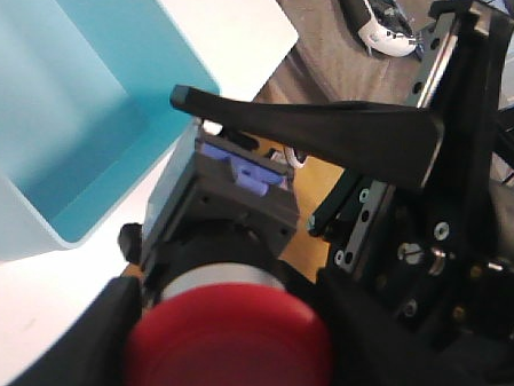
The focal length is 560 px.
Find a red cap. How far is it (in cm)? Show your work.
Location: (227, 361)
Endpoints: (126, 366), (330, 366)
Apparent size = 330 - 126 = 204 px
Actual size ≈ 3.6 cm
Depth = focal length × actual size / apparent size = 560 × 3.6 / 204 = 9.9 cm
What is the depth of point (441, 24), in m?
0.188
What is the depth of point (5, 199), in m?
0.380
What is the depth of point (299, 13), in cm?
91.2
